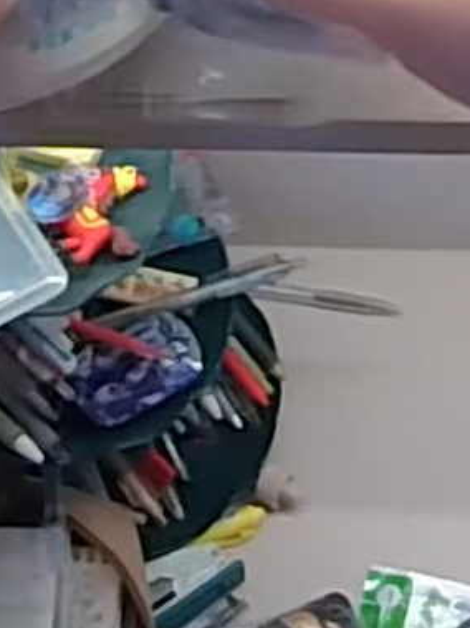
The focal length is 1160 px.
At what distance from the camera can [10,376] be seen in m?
0.60

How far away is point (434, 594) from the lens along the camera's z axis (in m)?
0.68

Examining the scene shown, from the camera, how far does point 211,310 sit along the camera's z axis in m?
0.63

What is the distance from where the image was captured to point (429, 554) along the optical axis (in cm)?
72.3

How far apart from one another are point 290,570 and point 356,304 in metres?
0.18

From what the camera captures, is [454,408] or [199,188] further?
[454,408]

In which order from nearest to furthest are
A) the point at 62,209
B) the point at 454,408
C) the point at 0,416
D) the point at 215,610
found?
1. the point at 62,209
2. the point at 0,416
3. the point at 215,610
4. the point at 454,408

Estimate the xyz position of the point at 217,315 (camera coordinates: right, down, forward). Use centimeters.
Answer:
(-0.9, 0.1, 62.7)

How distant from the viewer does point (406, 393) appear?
75.1 centimetres

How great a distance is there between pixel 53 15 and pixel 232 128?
0.09 metres

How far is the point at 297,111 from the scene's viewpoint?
0.35 meters

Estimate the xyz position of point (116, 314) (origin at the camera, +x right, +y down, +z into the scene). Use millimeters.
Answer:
(-64, 0, 632)

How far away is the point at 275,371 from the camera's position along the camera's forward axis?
0.73 meters

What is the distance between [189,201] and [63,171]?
0.13 metres

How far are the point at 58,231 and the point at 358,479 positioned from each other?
29.8 centimetres

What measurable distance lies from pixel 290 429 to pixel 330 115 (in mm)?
409

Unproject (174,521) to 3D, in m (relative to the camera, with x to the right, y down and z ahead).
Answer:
(-0.036, 0.123, 0.687)

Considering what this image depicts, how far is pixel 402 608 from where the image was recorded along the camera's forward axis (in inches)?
26.25

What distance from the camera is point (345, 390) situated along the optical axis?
75.0cm

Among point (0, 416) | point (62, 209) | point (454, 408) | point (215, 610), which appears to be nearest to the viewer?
point (62, 209)

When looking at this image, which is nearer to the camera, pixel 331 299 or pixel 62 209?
pixel 62 209

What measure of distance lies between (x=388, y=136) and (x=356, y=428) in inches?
16.53

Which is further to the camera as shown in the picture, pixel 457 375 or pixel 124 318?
pixel 457 375
